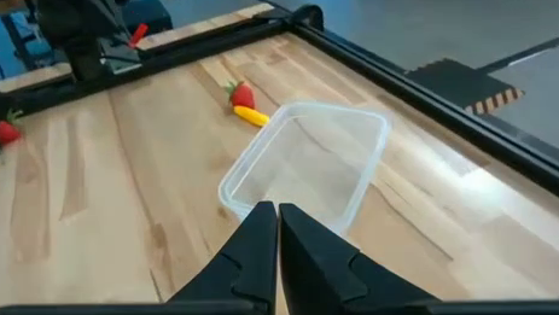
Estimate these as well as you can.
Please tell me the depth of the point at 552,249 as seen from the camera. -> 33.5cm
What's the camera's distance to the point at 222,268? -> 6.8cm
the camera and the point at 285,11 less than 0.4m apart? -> no
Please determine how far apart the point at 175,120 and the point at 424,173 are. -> 32.8cm
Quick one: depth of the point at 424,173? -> 41.6cm
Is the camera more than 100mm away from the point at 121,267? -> yes
